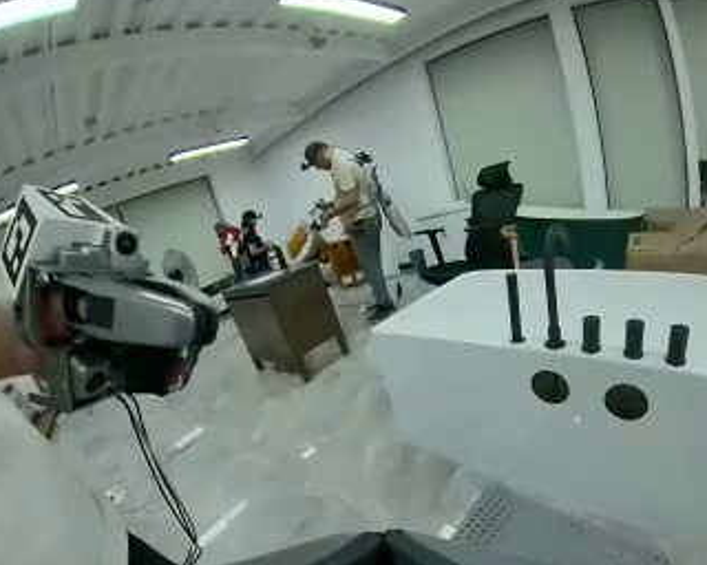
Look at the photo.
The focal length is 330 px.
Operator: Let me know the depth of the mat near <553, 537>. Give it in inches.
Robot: 27.3 inches
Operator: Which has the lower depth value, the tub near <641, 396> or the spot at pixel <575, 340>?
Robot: the tub near <641, 396>
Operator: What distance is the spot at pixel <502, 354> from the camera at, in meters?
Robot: 0.847 meters
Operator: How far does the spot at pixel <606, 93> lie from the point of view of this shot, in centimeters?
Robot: 264.6 centimeters
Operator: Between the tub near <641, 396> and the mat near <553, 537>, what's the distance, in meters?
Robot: 0.532 meters
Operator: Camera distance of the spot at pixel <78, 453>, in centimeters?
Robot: 229.0 centimeters
